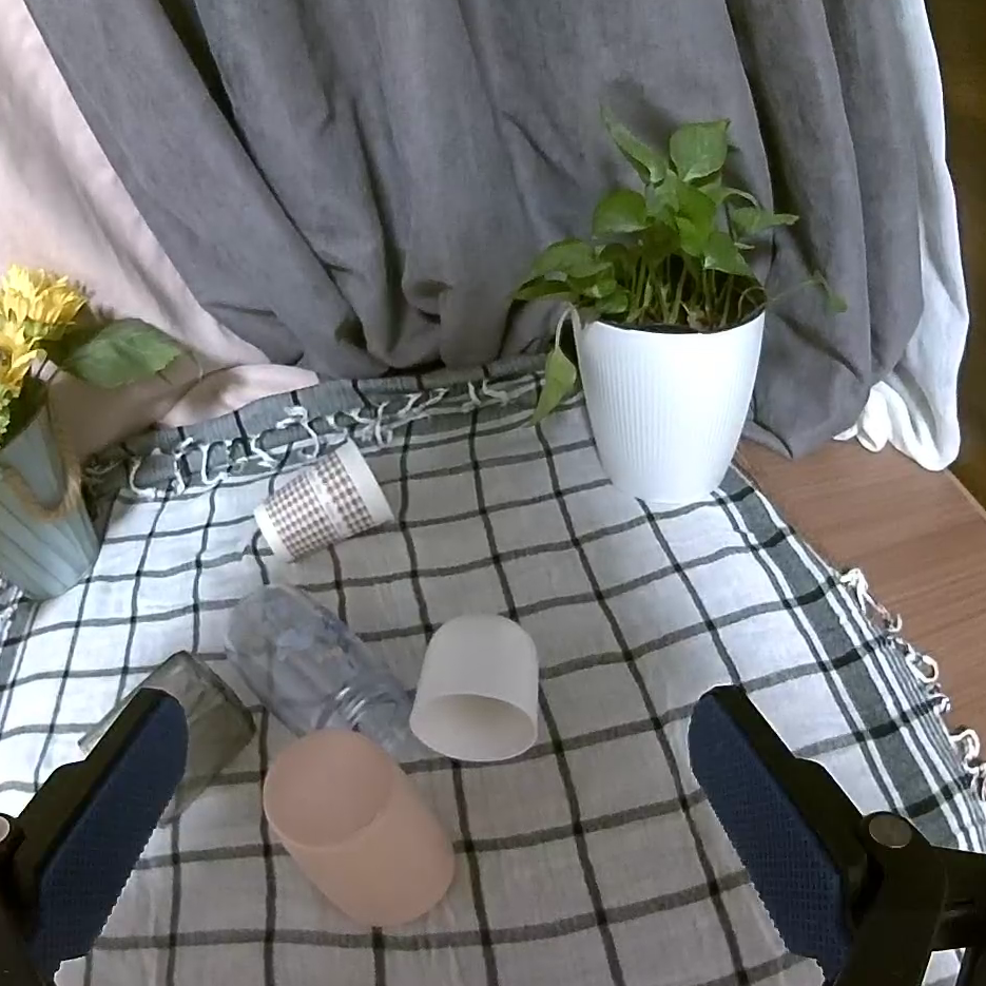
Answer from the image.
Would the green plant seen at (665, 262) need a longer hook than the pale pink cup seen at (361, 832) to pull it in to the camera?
yes
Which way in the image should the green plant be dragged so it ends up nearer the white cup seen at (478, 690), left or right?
left
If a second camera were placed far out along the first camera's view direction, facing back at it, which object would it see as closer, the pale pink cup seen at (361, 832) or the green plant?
the green plant
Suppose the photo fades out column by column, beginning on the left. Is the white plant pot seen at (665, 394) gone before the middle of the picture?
no
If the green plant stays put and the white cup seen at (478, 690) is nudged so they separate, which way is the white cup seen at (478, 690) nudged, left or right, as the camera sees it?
left
